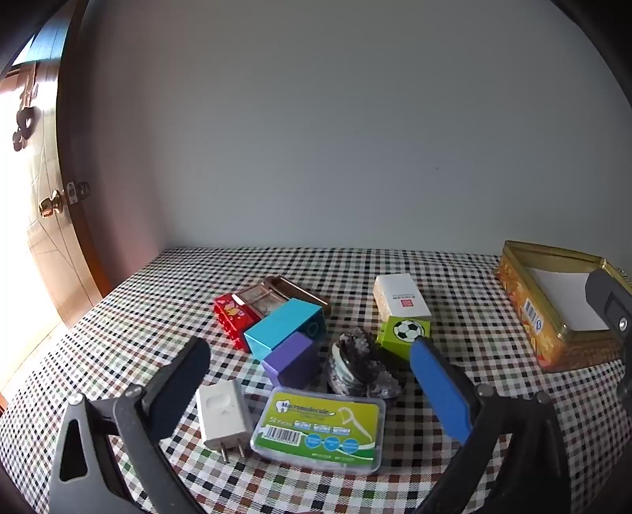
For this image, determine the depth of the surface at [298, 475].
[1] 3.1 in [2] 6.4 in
[2]
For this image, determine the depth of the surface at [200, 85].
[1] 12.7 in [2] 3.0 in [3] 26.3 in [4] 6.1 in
[1]
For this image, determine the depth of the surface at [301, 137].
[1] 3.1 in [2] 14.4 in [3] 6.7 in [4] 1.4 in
[2]
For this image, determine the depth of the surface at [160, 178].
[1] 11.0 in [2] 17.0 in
[2]
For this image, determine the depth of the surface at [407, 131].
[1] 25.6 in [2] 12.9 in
[2]
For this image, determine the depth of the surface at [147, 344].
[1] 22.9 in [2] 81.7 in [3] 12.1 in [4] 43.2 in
[3]
